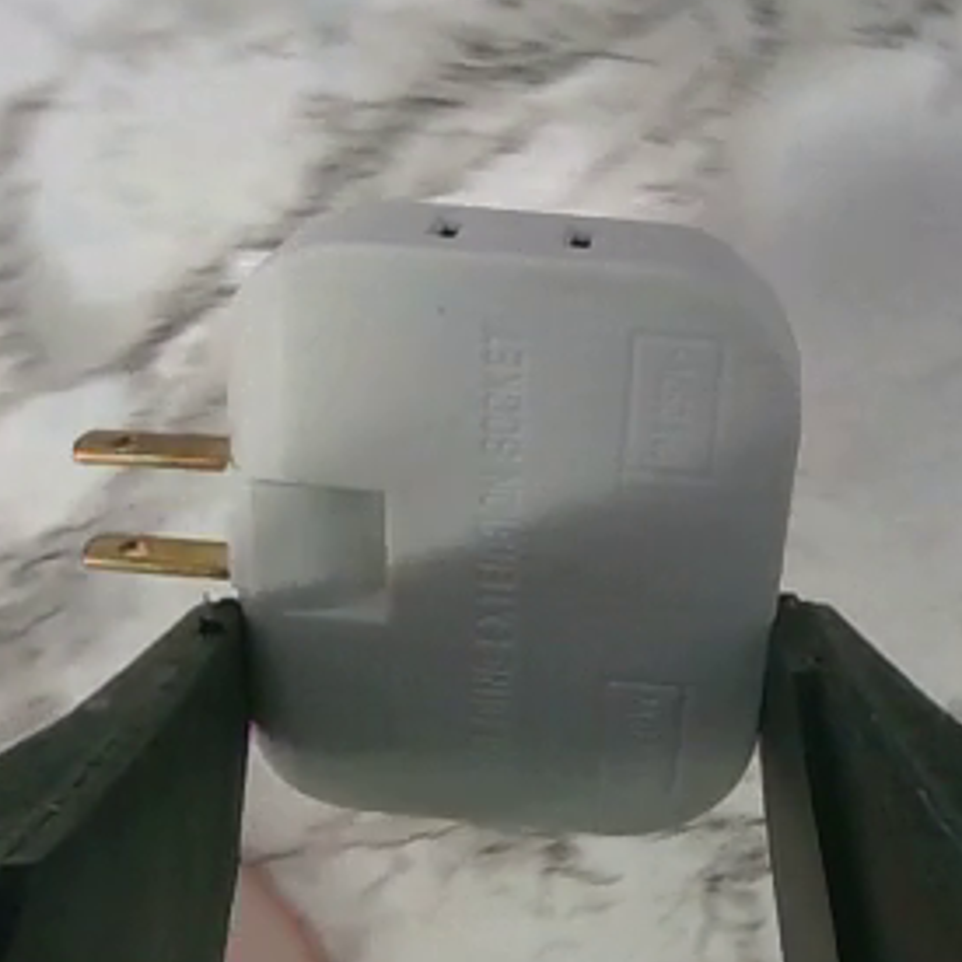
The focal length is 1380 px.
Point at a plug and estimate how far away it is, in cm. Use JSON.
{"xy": [512, 439], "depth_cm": 12.8}
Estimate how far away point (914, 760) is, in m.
0.096
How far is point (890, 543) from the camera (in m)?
0.230
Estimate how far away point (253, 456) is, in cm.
13.2
